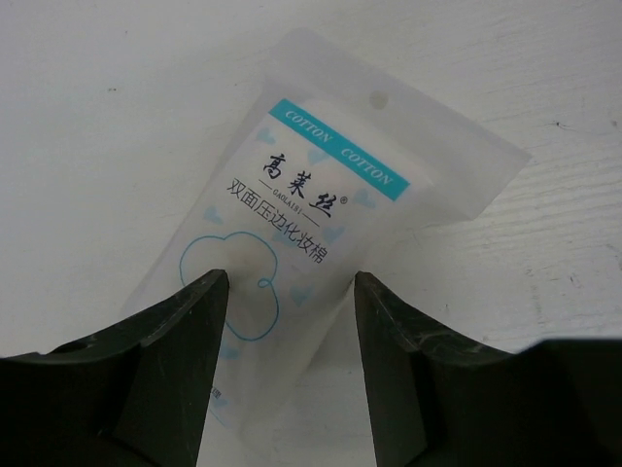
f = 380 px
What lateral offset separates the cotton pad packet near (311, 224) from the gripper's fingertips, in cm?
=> right: 0.8 centimetres
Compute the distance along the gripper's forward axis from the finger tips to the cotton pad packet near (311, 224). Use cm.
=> 1.1 centimetres
